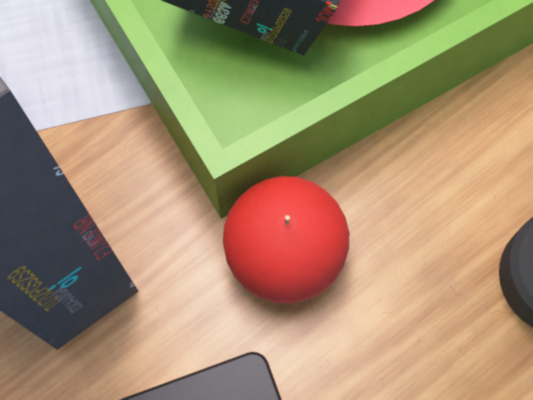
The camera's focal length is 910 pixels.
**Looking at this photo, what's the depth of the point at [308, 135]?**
51.9 cm.

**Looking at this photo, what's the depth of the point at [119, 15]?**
52.8 cm.

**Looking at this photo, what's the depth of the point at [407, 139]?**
58.4 cm.

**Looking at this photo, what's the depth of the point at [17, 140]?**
30.7 cm.

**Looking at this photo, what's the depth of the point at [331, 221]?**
50.5 cm.

